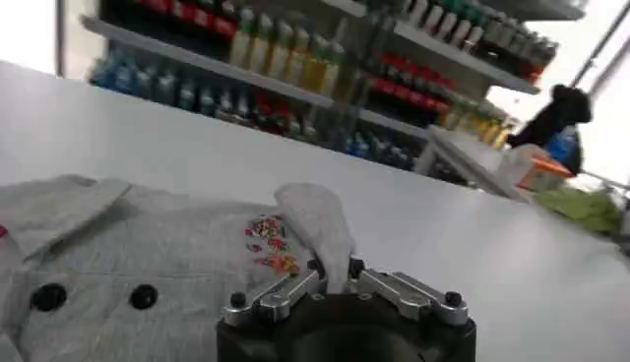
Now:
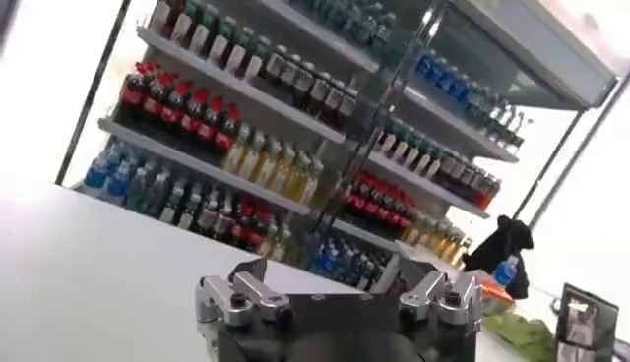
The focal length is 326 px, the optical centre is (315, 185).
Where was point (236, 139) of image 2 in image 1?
[240, 25]
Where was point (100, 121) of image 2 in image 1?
[84, 19]
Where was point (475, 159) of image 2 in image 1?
[526, 22]
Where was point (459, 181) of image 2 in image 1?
[505, 50]
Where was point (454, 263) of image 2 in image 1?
[497, 145]
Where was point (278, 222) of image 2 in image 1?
[299, 119]
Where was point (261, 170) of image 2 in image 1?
[273, 60]
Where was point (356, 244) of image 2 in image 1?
[386, 136]
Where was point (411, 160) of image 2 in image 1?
[447, 30]
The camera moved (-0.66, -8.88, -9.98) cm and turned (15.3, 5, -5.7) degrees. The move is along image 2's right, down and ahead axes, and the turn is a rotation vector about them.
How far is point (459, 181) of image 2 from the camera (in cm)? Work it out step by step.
Match in image 1: (505, 50)
Lens distortion: small
Corrected for the turn = (505, 50) rotated by (-15.3, -5, 5.7) degrees = (466, 163)
Disparity in y = 163 − 181 = -18 px
Pixels from centre = 163 − 185 = -22 px
Depth = (focal length × move down − pixels from centre × move ahead) / disparity = (326 × (-8.88) − (-22) × (-9.98)) / (-18) = (-2894.88 − 219.56) / (-18) = -3114.44 / (-18) = 173.0 cm
